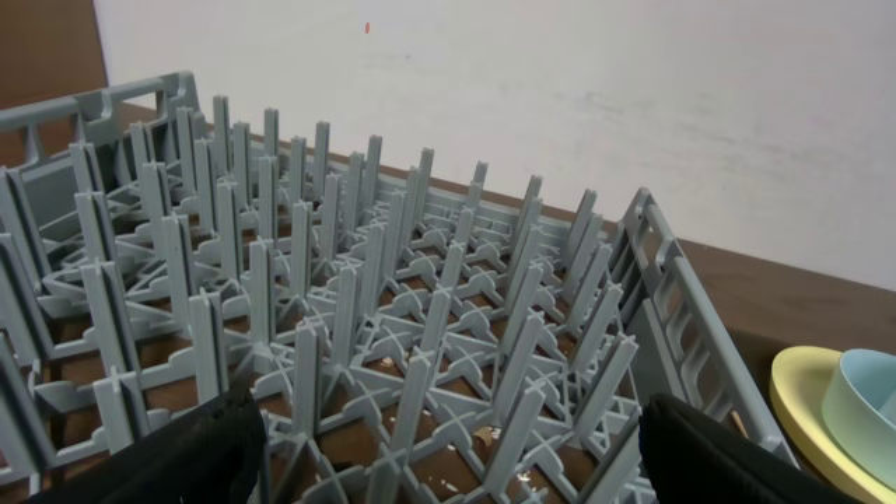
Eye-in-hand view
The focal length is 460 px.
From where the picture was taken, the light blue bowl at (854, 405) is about 317 millimetres away.
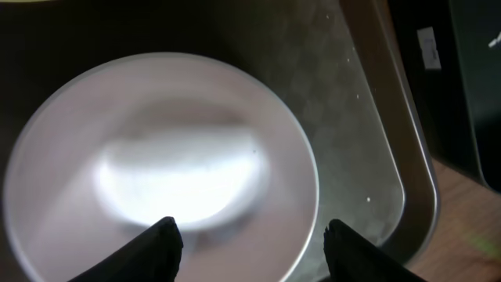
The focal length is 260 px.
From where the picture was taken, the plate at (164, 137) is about 133 millimetres away.
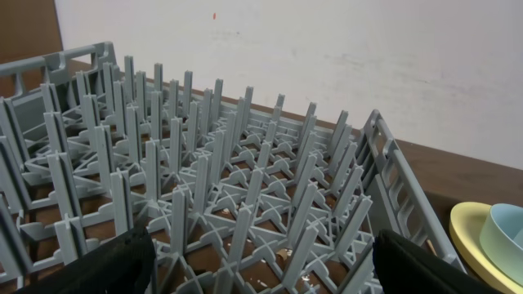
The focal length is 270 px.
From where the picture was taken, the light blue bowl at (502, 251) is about 313 millimetres away.
